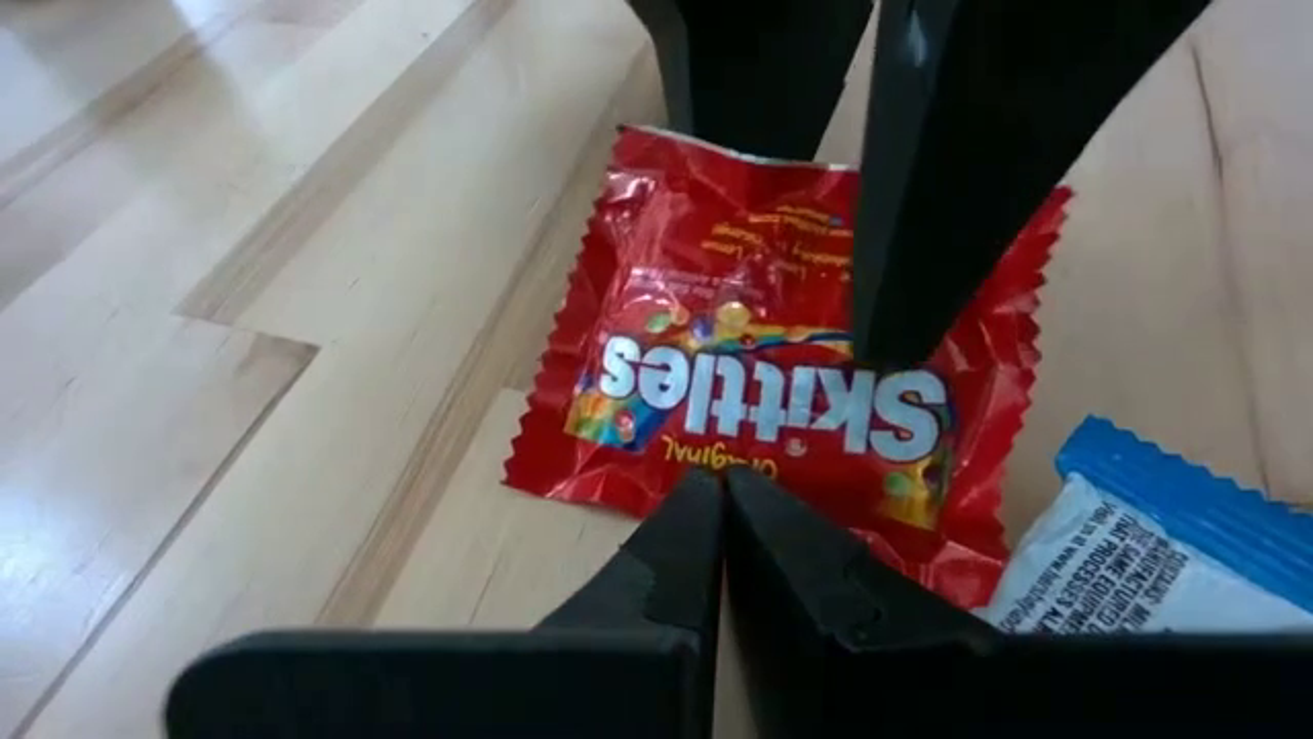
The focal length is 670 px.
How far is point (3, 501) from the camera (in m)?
0.125
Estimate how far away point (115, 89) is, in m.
0.218
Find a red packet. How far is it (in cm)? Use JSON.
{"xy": [700, 372], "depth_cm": 11.1}
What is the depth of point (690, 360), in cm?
11.2
